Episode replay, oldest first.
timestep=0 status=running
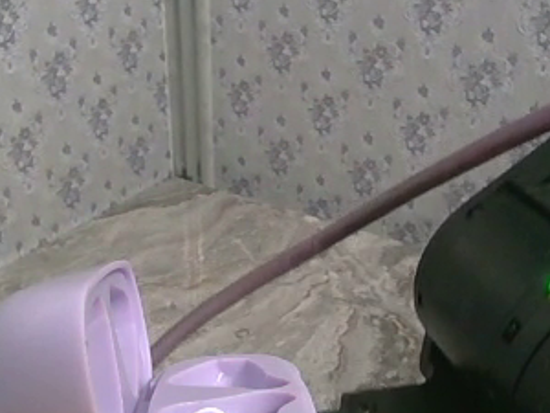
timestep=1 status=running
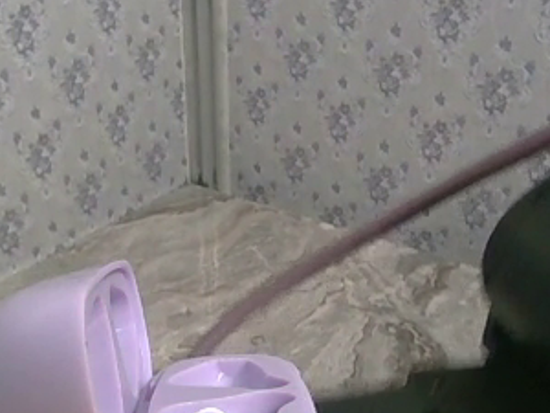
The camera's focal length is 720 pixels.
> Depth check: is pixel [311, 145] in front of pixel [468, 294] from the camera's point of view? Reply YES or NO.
NO
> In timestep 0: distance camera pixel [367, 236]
31.2 inches
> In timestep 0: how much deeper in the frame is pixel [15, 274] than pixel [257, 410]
24.7 inches
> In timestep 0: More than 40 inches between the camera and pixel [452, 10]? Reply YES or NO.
NO
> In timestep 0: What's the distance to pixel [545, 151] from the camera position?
7.6 inches
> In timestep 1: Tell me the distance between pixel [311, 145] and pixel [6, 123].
14.4 inches
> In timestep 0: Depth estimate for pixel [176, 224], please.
31.9 inches
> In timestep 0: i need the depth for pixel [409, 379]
22.6 inches
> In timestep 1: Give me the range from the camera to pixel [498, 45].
28.9 inches
